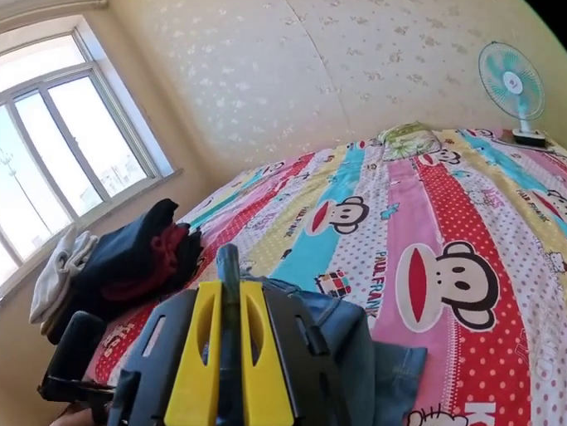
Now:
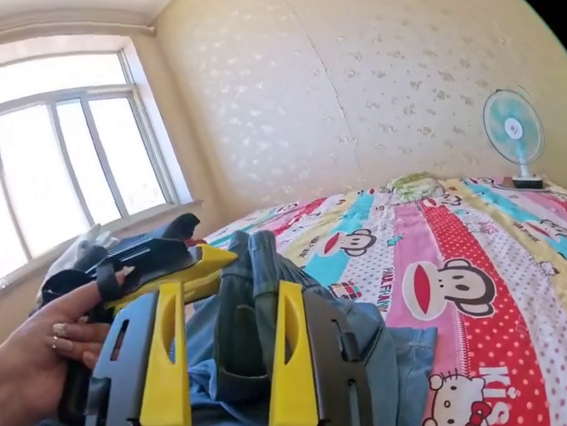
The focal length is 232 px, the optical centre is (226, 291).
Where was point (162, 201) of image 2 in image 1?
[142, 176]
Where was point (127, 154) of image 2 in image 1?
[98, 136]
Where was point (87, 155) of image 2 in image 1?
[56, 146]
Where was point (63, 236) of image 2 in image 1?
[48, 233]
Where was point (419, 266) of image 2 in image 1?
[416, 251]
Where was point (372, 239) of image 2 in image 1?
[364, 210]
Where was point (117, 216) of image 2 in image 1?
[98, 201]
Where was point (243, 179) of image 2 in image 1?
[223, 142]
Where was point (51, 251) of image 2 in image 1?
[40, 251]
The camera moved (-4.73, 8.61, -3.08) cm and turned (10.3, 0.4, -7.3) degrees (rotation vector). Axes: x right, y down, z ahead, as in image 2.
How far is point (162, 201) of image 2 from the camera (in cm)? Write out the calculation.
Same point in image 1: (142, 176)
Lens distortion: too large to triangulate
Depth by eye ≈ 213.9 cm
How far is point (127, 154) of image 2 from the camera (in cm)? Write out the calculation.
Same point in image 1: (98, 136)
Lens distortion: too large to triangulate
Depth by eye ≈ 183.0 cm
